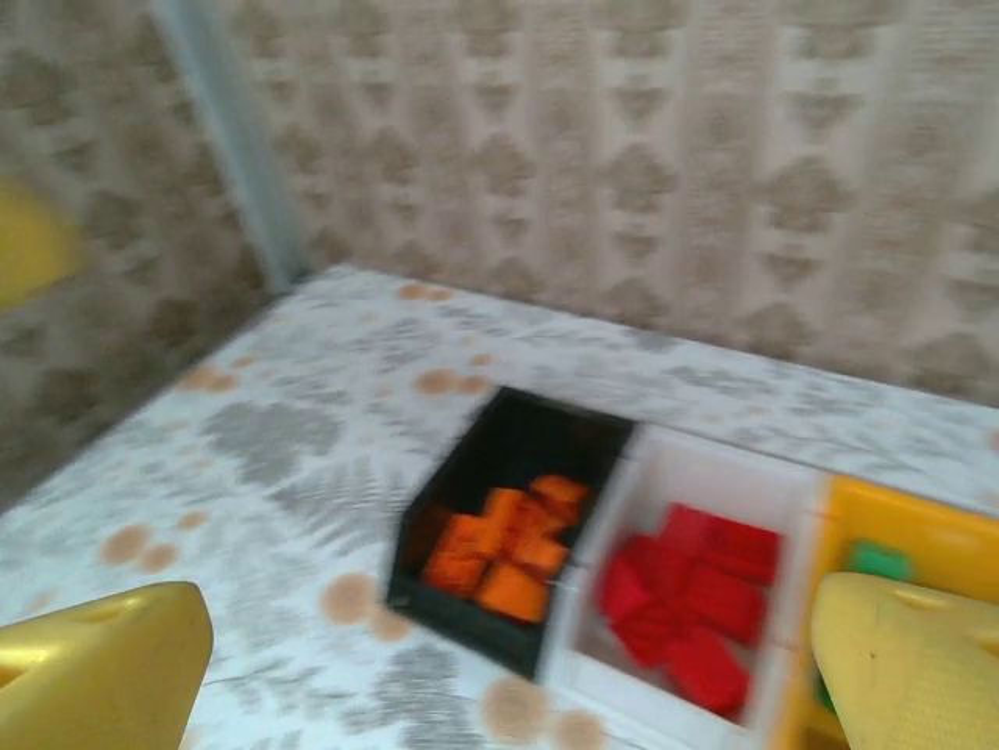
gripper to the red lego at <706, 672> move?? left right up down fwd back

The arm brings its fingertips to the red lego at <706, 672> by translating the gripper 11.5 cm to the right, 22.8 cm down and 17.0 cm forward.

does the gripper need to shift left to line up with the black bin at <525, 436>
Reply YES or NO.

NO

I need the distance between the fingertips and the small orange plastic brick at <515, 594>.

From the end effector fingertips to the small orange plastic brick at <515, 594> it is 32.3 cm.

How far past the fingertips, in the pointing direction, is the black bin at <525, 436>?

To be level with the black bin at <525, 436>, the gripper must still advance 36.1 cm.

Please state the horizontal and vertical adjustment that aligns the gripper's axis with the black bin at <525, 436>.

To line the gripper up with the black bin at <525, 436> in its own frame, it should move 1.9 cm to the right and 18.5 cm down.

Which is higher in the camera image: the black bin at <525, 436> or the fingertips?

In the camera image, the black bin at <525, 436> appears higher than the fingertips.

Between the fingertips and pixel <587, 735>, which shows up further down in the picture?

Pixel <587, 735> is further down in the picture.

